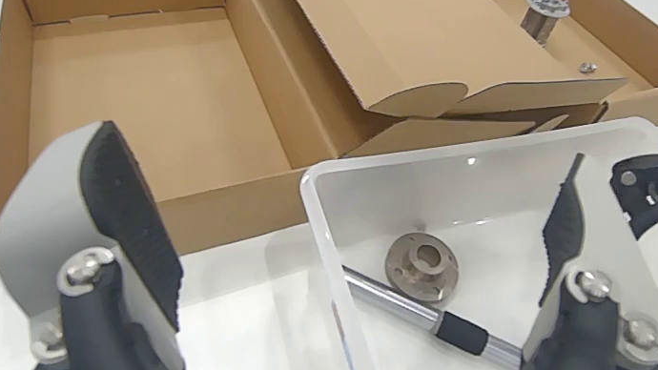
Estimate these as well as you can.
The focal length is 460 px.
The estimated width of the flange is 2.2 inches.
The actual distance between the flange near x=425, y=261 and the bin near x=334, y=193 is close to 4.0 inches.
